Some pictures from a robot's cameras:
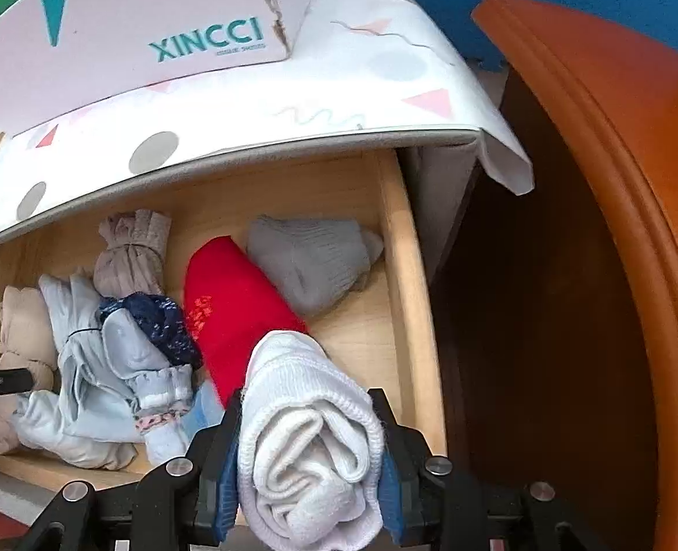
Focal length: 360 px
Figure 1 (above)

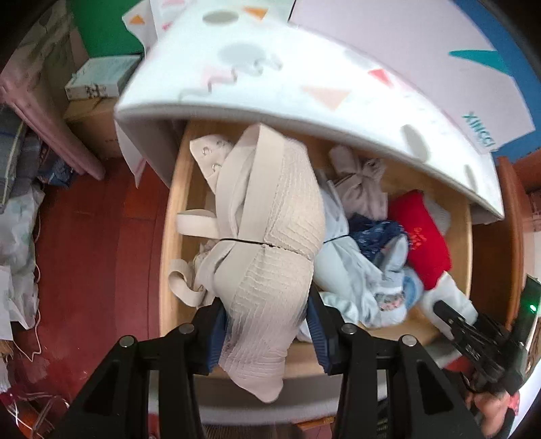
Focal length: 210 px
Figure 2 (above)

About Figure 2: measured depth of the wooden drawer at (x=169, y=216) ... 14.9cm.
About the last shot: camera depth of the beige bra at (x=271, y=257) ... 9.7cm.
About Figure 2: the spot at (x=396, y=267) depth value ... 19.6cm.
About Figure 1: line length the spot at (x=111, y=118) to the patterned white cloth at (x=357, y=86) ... 15.9cm.
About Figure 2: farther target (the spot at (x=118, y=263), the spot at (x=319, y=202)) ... The spot at (x=118, y=263).
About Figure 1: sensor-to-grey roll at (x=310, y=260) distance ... 23.8cm.
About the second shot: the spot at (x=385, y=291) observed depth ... 19.6cm.
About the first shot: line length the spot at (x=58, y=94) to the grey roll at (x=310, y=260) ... 24.2cm.
